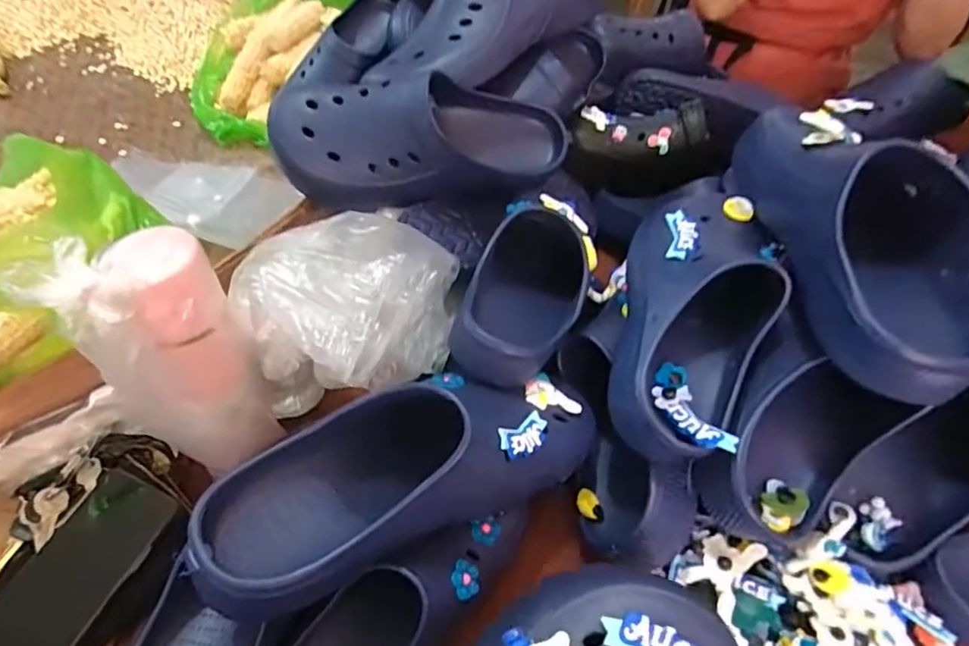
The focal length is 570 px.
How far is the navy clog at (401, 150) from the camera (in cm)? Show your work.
Endpoints: (274, 152), (563, 122)
Actual size ≈ 29.7 cm
Size in pixels = √((563 - 274)² + (152 - 122)²) = 291 px
Depth = focal length × actual size / size in pixels = 570 × 29.7 / 291 = 58.2 cm
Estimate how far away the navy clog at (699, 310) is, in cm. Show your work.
Endpoints: (717, 190), (677, 462)
Actual size ≈ 21.7 cm
Size in pixels = √((717 - 677)² + (462 - 190)²) = 275 px
Depth = focal length × actual size / size in pixels = 570 × 21.7 / 275 = 45.0 cm
